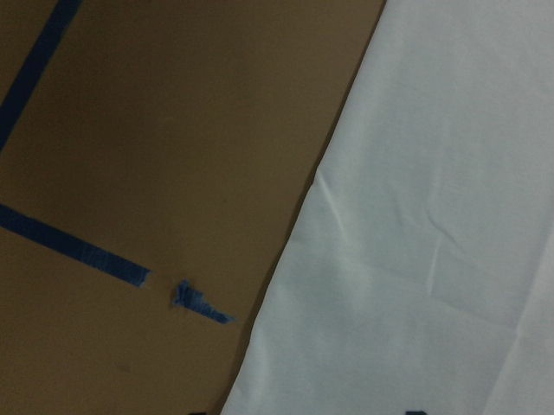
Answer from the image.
distance from camera to the spot at pixel (425,26)? Round it.
Answer: About 22 cm.
distance from camera to the spot at pixel (446,307)? Round it.
Answer: About 22 cm.
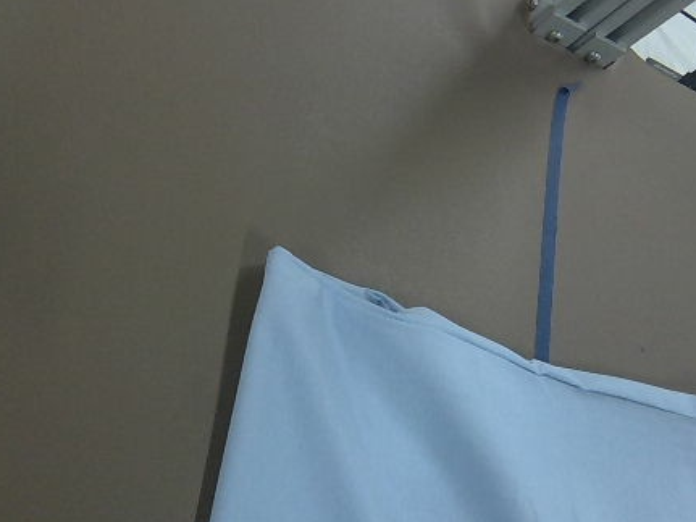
distance from camera to the spot at pixel (13,469)? Round it.
Answer: About 29 cm.
distance from camera to the spot at pixel (417,286)? Round it.
Answer: About 40 cm.
